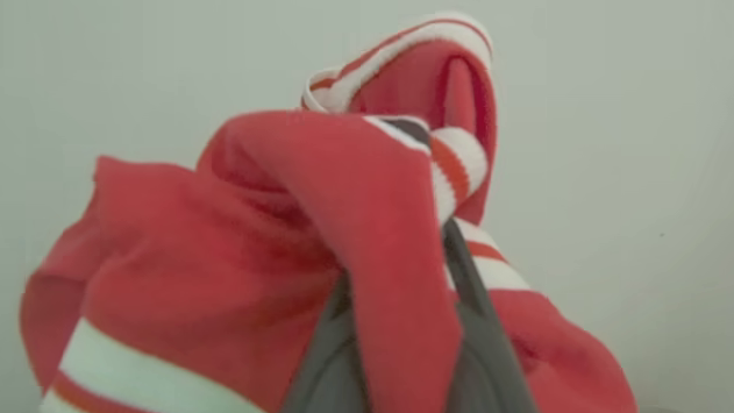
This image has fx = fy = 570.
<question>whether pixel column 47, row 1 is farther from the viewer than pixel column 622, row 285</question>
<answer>nope</answer>
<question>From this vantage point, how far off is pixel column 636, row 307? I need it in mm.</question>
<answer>About 775 mm.</answer>
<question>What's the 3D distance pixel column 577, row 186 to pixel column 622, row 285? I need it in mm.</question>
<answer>About 201 mm.</answer>
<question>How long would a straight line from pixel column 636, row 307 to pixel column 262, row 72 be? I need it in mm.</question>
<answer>roughly 622 mm</answer>
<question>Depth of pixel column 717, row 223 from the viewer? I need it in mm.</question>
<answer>The camera is 750 mm from pixel column 717, row 223.</answer>
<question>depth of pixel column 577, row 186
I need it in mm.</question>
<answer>Pixel column 577, row 186 sits about 636 mm away.</answer>
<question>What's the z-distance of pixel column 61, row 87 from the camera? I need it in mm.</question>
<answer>Roughly 414 mm from the viewpoint.</answer>
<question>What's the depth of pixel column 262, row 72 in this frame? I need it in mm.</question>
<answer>Approximately 460 mm.</answer>
